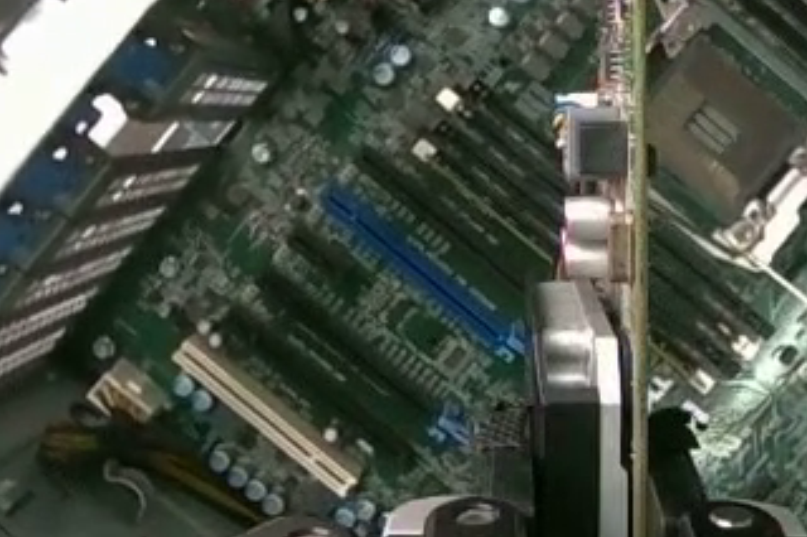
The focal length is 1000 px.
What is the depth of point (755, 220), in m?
0.39
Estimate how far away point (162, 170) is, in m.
0.34
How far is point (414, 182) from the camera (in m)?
0.39
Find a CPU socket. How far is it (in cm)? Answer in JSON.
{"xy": [745, 122], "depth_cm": 39.0}
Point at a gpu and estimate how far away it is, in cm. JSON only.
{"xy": [598, 162], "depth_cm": 15.3}
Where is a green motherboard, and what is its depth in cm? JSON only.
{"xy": [356, 137], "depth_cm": 39.1}
